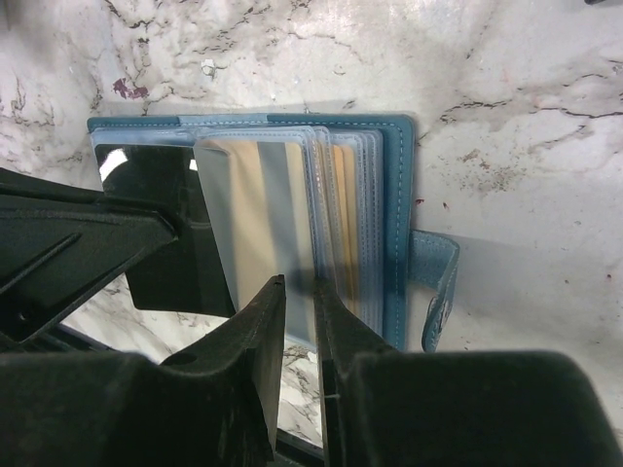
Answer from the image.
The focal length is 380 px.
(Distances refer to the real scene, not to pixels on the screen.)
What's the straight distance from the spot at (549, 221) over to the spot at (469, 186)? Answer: Around 2.6 cm.
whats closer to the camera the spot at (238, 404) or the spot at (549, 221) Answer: I'd say the spot at (238, 404).
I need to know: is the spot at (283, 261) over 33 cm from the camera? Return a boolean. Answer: False
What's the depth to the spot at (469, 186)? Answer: Roughly 12.4 cm.
